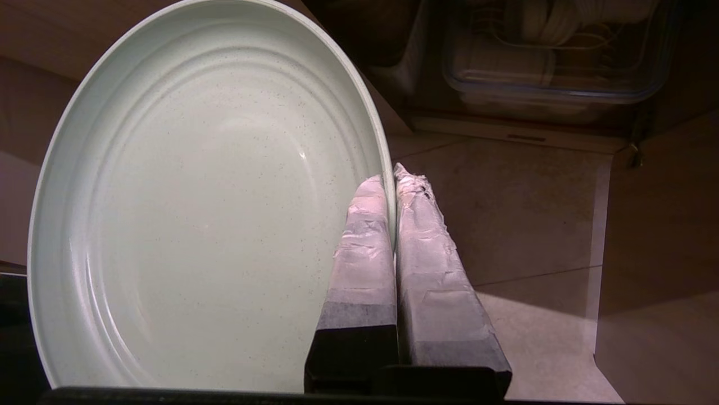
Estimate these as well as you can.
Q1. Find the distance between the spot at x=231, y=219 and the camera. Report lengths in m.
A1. 0.174 m

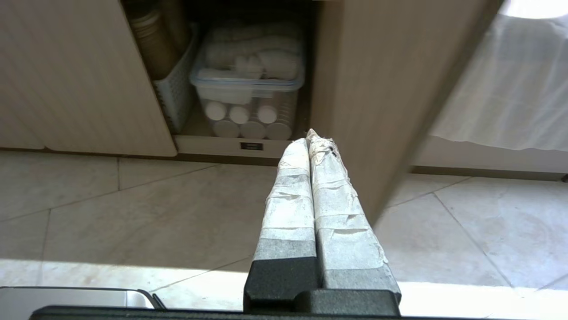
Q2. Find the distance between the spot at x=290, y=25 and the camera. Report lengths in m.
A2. 0.968 m

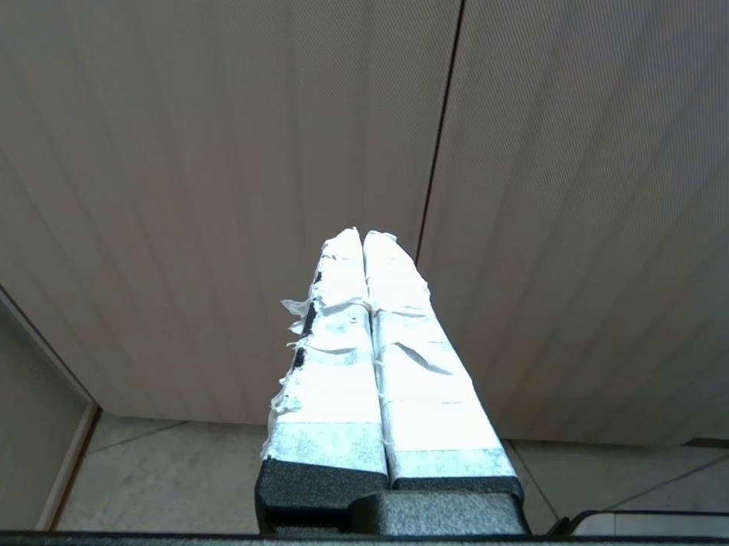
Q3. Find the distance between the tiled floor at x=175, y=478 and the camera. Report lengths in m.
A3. 0.716 m

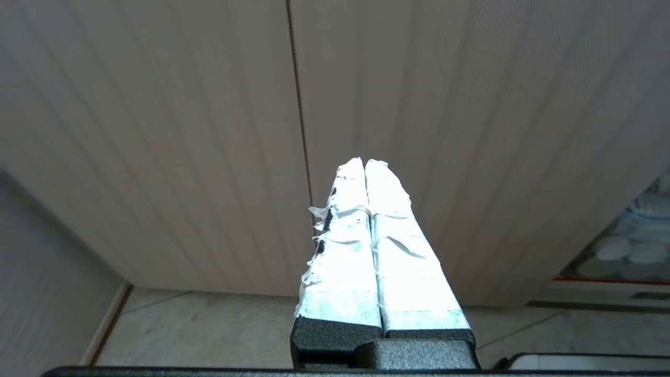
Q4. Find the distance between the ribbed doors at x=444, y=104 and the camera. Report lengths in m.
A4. 0.347 m

